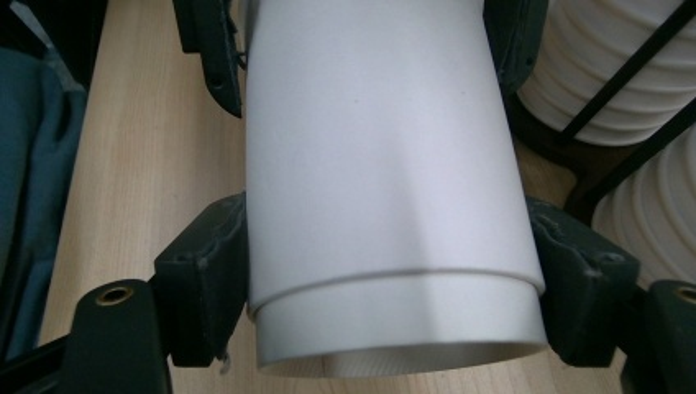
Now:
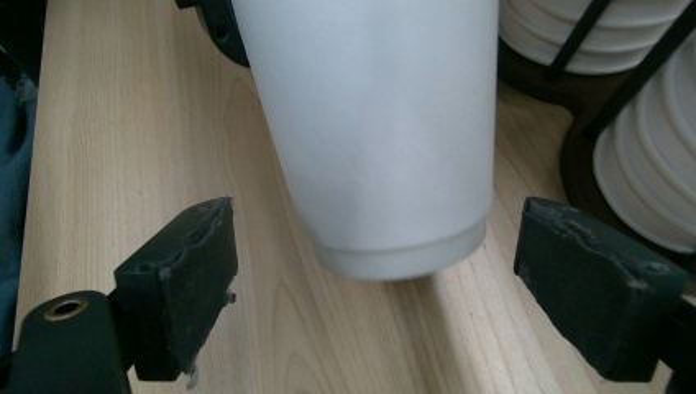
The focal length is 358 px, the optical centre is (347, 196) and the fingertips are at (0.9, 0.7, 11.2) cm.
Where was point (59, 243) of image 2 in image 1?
[96, 233]
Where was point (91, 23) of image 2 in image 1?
[145, 32]
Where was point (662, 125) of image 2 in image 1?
[655, 204]
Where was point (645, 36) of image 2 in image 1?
[648, 121]
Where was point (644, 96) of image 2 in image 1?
[641, 175]
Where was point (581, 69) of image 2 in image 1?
[589, 139]
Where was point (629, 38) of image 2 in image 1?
[634, 120]
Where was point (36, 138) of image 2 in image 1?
[84, 133]
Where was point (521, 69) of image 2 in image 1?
[535, 132]
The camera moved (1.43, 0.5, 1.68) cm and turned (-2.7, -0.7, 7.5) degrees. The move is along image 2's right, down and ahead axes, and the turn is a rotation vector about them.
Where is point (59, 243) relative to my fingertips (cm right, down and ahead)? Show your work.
Match in image 1: (96, 233)
Lens distortion: small
Corrected for the turn = (96, 233) rotated by (2.7, 0.7, -7.5) degrees = (110, 247)
Shift in x = 110 - 59 = 51 px
Pixels from centre = 110 - 347 = -237 px
Depth = (focal length * move right - pixels from centre * move ahead) / shift = (358 * 1.43 - (-237) * 1.68) / 51 = (511.94 - (-398.16)) / 51 = 910.1 / 51 = 17.8 cm
Right of the camera: about -14.5 cm
Down from the camera: about 2.4 cm
Offset = (right, down, depth) - fingertips = (-14.5, 2.4, 17.8) - (0.9, 0.7, 11.2) = (-15.4, 1.7, 6.6) cm
Between the fingers? no
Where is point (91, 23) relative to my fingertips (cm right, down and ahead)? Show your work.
Match in image 1: (145, 32)
Lens distortion: small
Corrected for the turn = (145, 32) rotated by (2.7, 0.7, -7.5) degrees = (126, 41)
Shift in x = 126 - 91 = 35 px
Pixels from centre = 126 - 347 = -221 px
Depth = (focal length * move right - pixels from centre * move ahead) / shift = (358 * 1.43 - (-221) * 1.68) / 35 = (511.94 - (-371.28)) / 35 = 883.22 / 35 = 25.2 cm
Right of the camera: about -18.2 cm
Down from the camera: about -12.3 cm
Offset = (right, down, depth) - fingertips = (-18.2, -12.3, 25.2) - (0.9, 0.7, 11.2) = (-19.1, -13.0, 14.0) cm
Between the fingers? no
